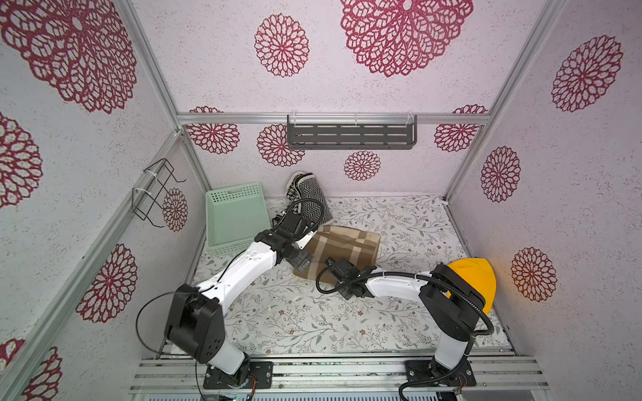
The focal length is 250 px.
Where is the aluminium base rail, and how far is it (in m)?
(154, 377), 0.768 m
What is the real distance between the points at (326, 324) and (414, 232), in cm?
56.9
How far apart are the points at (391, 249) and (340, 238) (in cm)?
22.0
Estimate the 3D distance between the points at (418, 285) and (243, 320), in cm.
61.9
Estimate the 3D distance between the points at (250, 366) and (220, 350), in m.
0.34
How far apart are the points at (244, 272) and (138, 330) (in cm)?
19.8
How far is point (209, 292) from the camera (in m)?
0.46
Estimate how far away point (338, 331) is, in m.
0.84
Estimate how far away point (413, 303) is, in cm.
90.3
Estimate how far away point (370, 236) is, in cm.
107.5
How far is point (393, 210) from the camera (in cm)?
120.3
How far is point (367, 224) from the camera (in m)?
1.14
